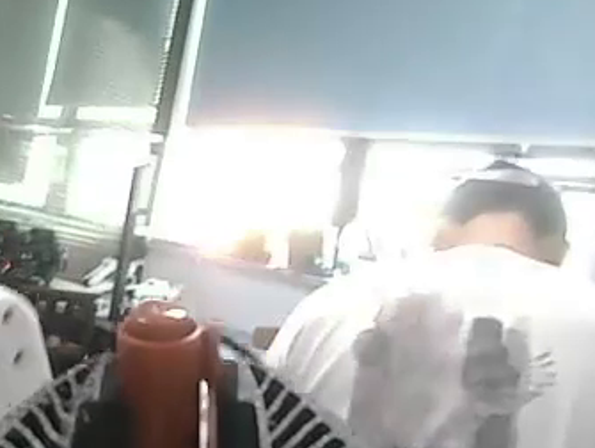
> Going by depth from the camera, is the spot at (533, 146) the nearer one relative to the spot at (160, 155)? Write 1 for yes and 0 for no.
1
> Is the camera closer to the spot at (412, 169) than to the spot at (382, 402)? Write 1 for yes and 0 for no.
0
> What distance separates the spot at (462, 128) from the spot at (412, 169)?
Measured in 3D, the distance from the spot at (462, 128) to the spot at (412, 169) is 20 centimetres.
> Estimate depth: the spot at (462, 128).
Along the camera's viewing axis, the spot at (462, 128) is 236 centimetres out.
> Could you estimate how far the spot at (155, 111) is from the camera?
The depth of the spot at (155, 111) is 317 centimetres.
